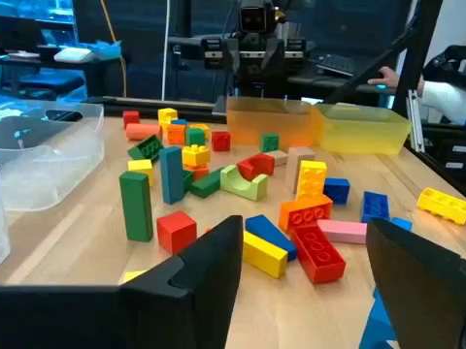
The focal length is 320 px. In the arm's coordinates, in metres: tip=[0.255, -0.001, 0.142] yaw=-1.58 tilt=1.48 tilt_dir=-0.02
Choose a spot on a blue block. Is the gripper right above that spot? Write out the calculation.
Blue block: at (258, 226)
Where the gripper would land: below the picture
Offset right in the picture: about -0.011 m
Offset up in the picture: about 0.209 m
Picture right, in the arm's axes = (cos(yaw), sin(yaw)) = (cos(-1.58), sin(-1.58)) = (-0.009, -1.000)
Picture up, in the arm's axes = (-sin(yaw), cos(yaw)) = (1.000, -0.009)
Move = offset right * picture right + offset up * picture up = -0.011 * (-0.009, -1.000) + 0.209 * (1.000, -0.009) = (0.209, 0.009) m
Goal = tip + move = (0.255, -0.001) + (0.209, 0.009) = (0.464, 0.008) m
Distance to move = sqrt(0.209^2 + 0.009^2) = 0.209 m
Lined up (within 0.02 m)? 0.209 >= 0.02, so no
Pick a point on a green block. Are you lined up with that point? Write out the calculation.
Green block: at (133, 179)
Where the gripper would land: below the picture
Offset right in the picture: about -0.137 m
Offset up in the picture: about 0.187 m
Picture right, in the arm's axes = (cos(yaw), sin(yaw)) = (cos(-1.58), sin(-1.58)) = (-0.009, -1.000)
Picture up, in the arm's axes = (-sin(yaw), cos(yaw)) = (1.000, -0.009)
Move = offset right * picture right + offset up * picture up = -0.137 * (-0.009, -1.000) + 0.187 * (1.000, -0.009) = (0.188, 0.135) m
Goal = tip + move = (0.255, -0.001) + (0.188, 0.135) = (0.443, 0.134) m
Distance to move = sqrt(0.188^2 + 0.135^2) = 0.231 m
Lined up (within 0.02 m)? 0.231 >= 0.02, so no
